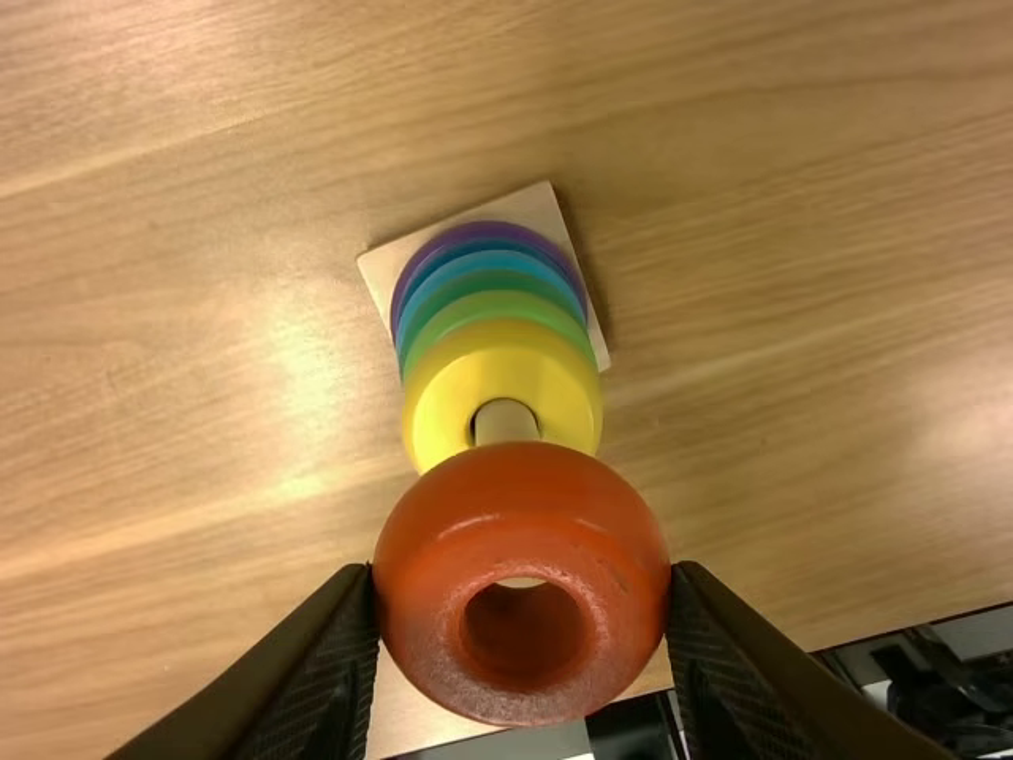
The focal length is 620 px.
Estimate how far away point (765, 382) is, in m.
0.298
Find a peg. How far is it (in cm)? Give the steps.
Position in the image: (504, 421)
Edges: (471, 424), (534, 418)
Apparent size = sqrt((534 - 471)^2 + (424 - 418)^2) = 63 px
Physical size ≈ 1.5 cm
Distance = focal length * physical size / apparent size = 620 * 1.5 / 63 = 14.8 cm
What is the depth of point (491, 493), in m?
0.080
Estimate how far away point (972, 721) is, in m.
0.349
